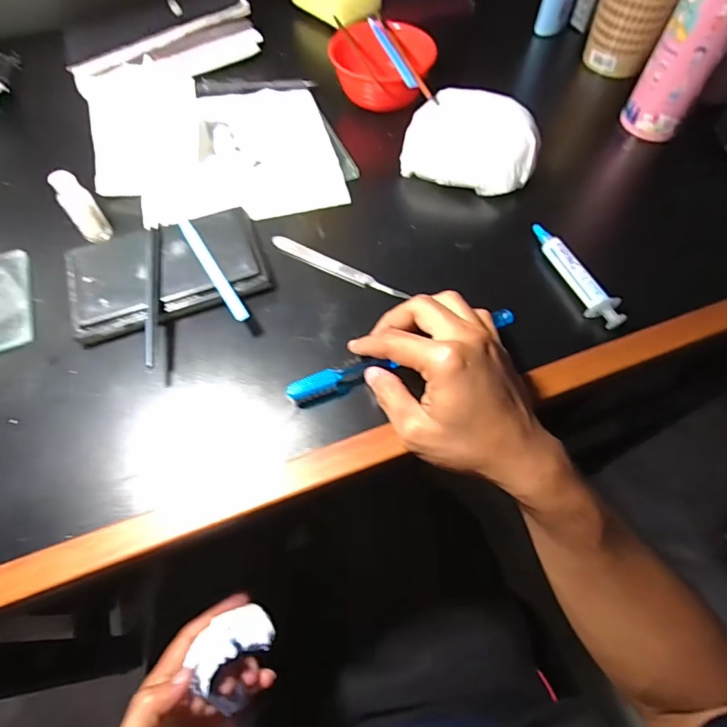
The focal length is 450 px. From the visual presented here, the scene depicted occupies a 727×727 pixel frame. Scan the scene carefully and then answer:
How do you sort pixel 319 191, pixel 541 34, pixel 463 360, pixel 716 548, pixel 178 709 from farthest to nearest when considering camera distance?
pixel 716 548 → pixel 541 34 → pixel 319 191 → pixel 178 709 → pixel 463 360

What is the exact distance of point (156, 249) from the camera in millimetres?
377

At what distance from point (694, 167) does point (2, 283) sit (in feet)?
2.357

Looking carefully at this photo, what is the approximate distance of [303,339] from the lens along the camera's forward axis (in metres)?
0.365

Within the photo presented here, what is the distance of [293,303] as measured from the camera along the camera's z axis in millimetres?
378

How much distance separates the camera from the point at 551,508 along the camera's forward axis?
277mm

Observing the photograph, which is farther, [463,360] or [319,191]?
[319,191]

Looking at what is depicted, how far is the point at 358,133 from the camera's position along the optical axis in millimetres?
493

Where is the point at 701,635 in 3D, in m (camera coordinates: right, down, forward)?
(0.228, 0.183, 0.304)

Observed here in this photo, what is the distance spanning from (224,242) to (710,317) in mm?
404

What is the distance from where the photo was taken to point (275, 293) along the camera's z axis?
0.382 meters

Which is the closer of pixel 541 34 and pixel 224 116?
pixel 224 116

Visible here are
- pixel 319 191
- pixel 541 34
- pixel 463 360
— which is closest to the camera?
pixel 463 360

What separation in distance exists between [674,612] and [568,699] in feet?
0.793

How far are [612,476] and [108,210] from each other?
4.174 ft

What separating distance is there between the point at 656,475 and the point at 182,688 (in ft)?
3.969

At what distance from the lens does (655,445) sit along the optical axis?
1.138 meters

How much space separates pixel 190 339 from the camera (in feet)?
1.182

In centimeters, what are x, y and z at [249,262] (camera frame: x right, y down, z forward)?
(-9.5, -8.4, 37.5)

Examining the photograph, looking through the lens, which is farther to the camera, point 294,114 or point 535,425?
point 294,114

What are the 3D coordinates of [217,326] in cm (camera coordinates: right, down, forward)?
(-11.8, -3.0, 36.6)

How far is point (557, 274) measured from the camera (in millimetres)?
389

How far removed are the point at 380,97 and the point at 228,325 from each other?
318 millimetres
